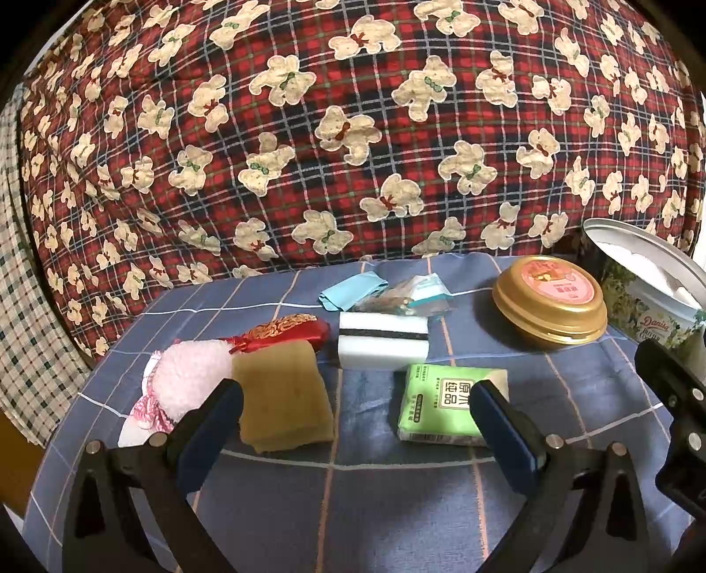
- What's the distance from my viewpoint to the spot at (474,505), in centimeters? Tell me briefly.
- The estimated depth of the spot at (474,505) from the camera is 11.2 centimeters.
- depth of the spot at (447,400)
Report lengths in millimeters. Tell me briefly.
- The spot at (447,400) is at a depth of 149 millimeters.
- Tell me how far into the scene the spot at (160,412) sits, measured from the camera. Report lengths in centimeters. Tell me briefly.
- The spot at (160,412) sits 14.1 centimeters from the camera.
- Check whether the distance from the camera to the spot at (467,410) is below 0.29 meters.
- Yes.
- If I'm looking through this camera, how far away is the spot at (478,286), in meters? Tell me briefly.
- From the viewpoint of this photo, the spot at (478,286) is 0.285 meters away.
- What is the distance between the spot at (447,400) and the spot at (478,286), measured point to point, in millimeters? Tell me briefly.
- Measured in 3D, the distance from the spot at (447,400) to the spot at (478,286) is 177 millimeters.
